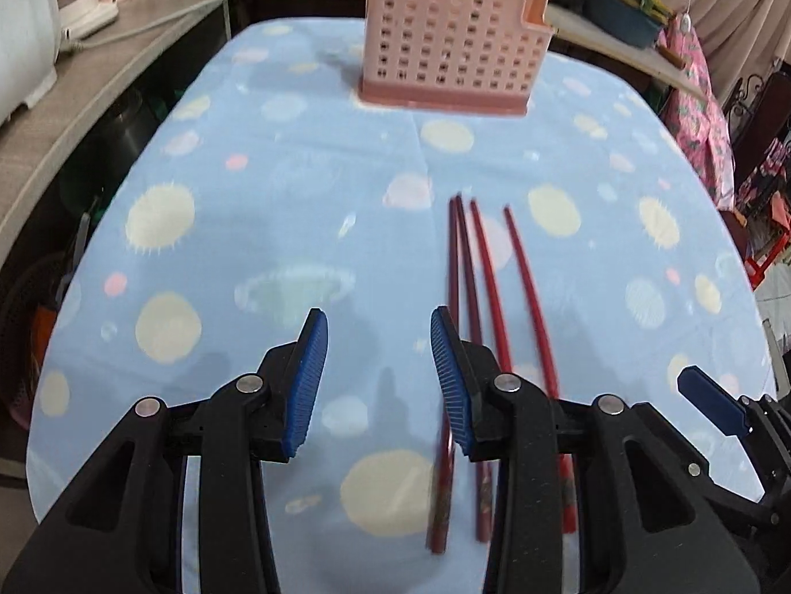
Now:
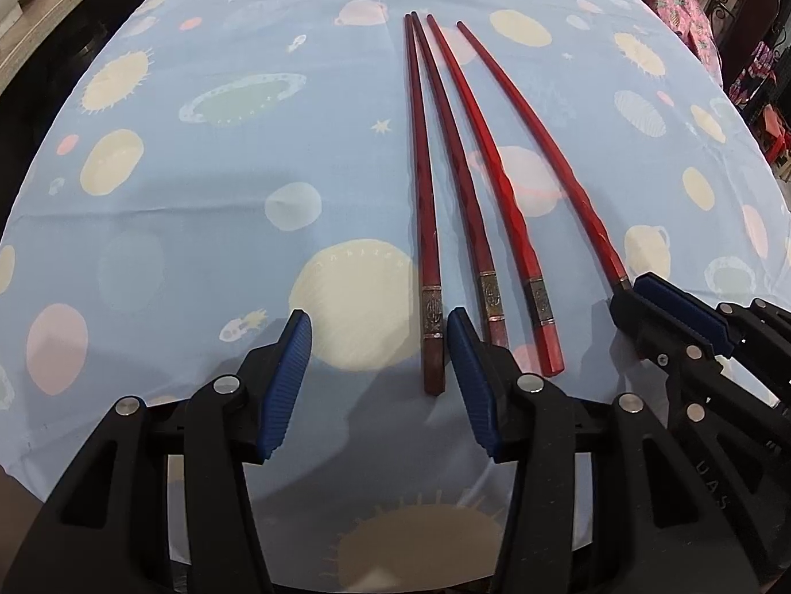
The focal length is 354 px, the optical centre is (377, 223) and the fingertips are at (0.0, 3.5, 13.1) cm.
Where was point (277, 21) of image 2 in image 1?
[327, 190]
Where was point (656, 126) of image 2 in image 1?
[657, 314]
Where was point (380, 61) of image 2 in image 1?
[425, 265]
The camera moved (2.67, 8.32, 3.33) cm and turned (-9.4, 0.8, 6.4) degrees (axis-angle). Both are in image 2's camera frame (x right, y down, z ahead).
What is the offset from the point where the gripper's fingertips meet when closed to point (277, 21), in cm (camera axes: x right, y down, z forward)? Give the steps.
In image 1: (327, 190)
Lens distortion: too large to triangulate
Depth by eye ≈ 22.2 cm
Right of the camera ≈ -7.4 cm
Down from the camera ≈ -14.9 cm
Offset = (right, down, depth) - fingertips = (-7.4, -14.9, 22.2) - (0.0, 3.5, 13.1) = (-7.4, -18.4, 9.1) cm
Between the fingers? no
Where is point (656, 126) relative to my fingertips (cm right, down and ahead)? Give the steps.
In image 1: (657, 314)
Lens distortion: too large to triangulate
Depth by eye ≈ 19.1 cm
Right of the camera ≈ 20.4 cm
Down from the camera ≈ -7.1 cm
Offset = (right, down, depth) - fingertips = (20.4, -7.1, 19.1) - (0.0, 3.5, 13.1) = (20.4, -10.6, 6.0) cm
Between the fingers? no
